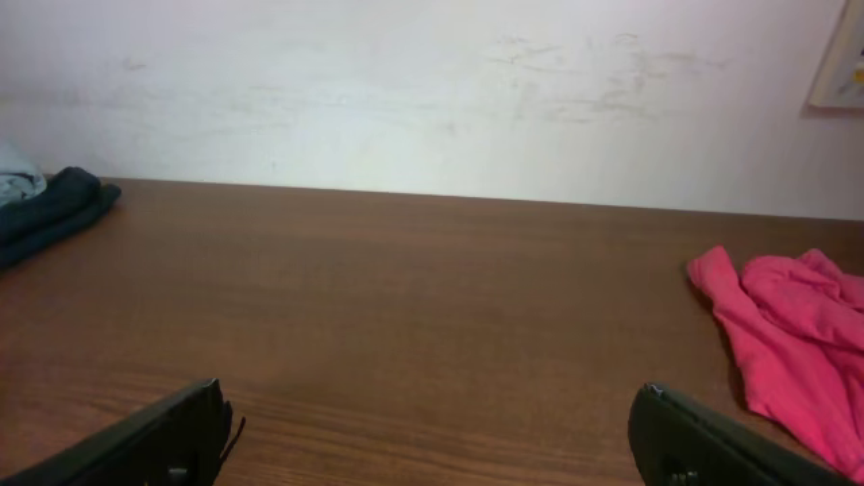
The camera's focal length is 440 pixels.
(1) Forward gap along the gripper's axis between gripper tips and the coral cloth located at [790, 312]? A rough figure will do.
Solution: 24 centimeters
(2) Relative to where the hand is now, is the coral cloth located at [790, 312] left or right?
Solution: right
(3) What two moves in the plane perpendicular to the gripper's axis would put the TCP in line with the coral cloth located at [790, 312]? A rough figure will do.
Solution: right 30 centimeters, down 13 centimeters
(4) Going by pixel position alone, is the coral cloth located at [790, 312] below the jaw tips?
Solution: no
